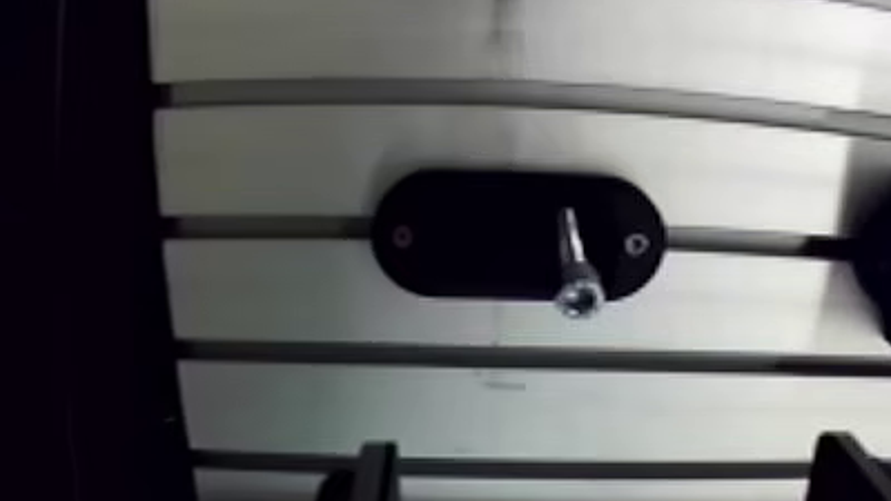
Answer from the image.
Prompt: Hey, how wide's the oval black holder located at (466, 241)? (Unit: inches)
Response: Approximately 1.7 inches.

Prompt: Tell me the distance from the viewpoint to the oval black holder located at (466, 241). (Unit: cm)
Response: Its depth is about 29.1 centimetres.

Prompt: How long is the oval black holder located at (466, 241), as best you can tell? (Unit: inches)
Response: 4.1 inches.

